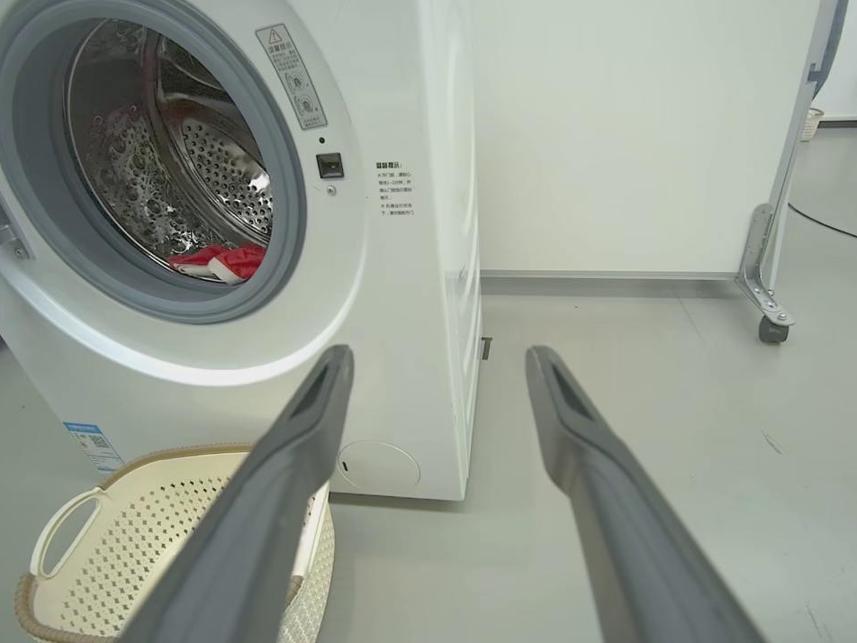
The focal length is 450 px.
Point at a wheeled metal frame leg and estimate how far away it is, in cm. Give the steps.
Pixel: (776, 324)
Opposite edges: (751, 222), (772, 342)
Size in the image = √((772 - 751)² + (342 - 222)²) = 122 px
True size ≈ 24.5 cm
Depth = focal length × true size / size in the image = 450 × 24.5 / 122 = 90.4 cm
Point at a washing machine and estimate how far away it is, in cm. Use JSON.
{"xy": [100, 135], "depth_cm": 56.9}
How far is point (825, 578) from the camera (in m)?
0.49
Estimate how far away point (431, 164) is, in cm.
35.3
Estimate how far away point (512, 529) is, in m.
0.59
